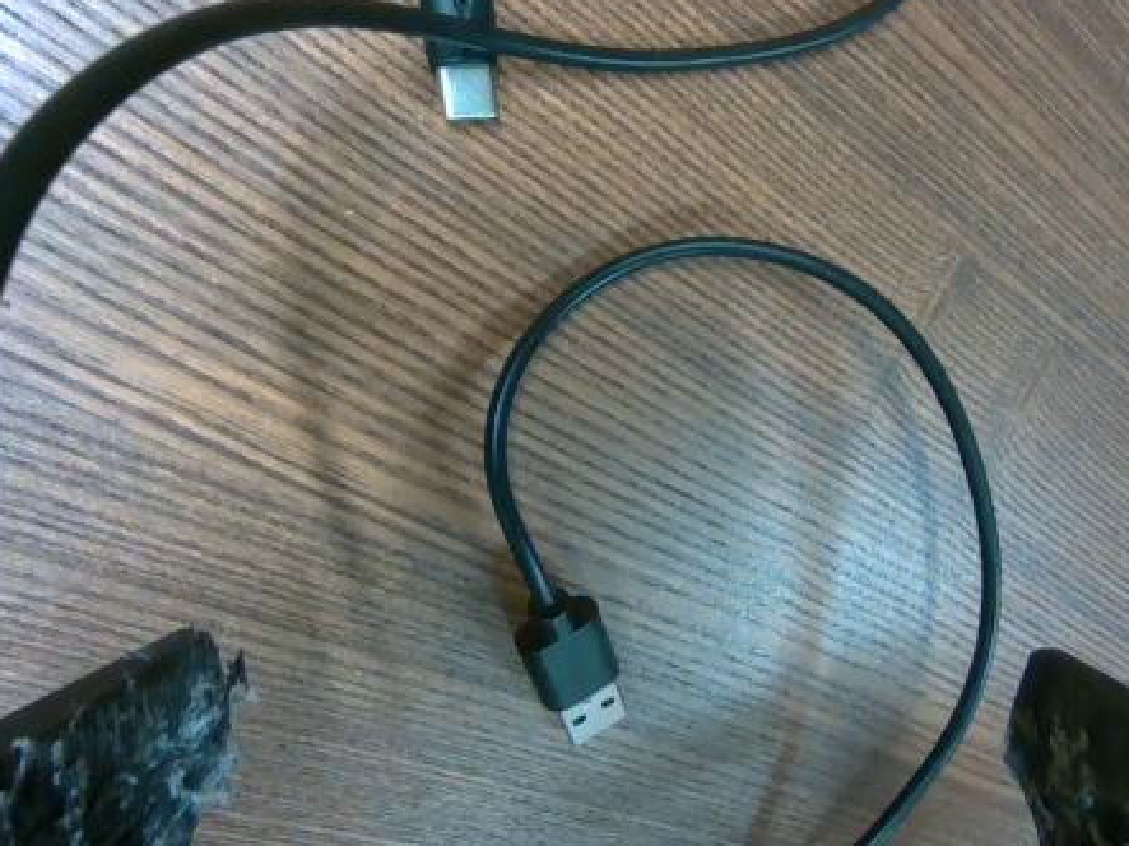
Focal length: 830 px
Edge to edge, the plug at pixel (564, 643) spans 0.6 inches.
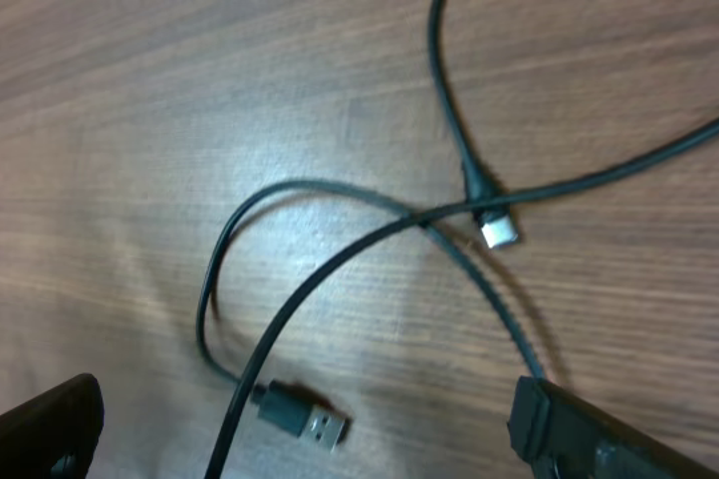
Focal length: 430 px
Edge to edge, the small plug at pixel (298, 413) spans 0.6 inches.
